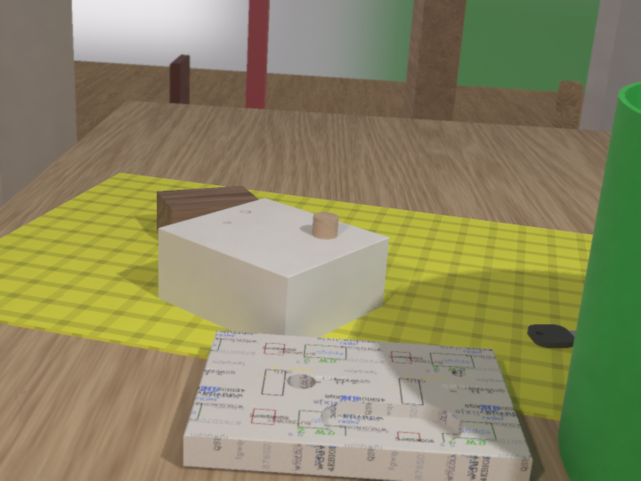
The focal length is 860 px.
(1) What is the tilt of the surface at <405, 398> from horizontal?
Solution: 0 degrees
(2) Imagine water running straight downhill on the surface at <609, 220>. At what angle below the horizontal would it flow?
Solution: 90 degrees
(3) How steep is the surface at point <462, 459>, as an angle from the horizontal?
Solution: 89 degrees
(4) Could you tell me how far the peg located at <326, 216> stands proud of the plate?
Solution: 1.0 cm
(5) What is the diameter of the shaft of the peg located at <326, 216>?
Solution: 1.3 cm
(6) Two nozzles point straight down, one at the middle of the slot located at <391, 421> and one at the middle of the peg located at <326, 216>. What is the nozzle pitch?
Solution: 13.4 cm
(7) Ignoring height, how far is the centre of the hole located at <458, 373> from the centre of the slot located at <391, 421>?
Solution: 5.1 cm
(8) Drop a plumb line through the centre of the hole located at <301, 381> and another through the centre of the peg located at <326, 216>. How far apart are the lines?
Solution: 10.5 cm
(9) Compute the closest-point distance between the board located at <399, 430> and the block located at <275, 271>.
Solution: 0.6 cm
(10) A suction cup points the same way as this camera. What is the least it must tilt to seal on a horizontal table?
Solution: 70 degrees
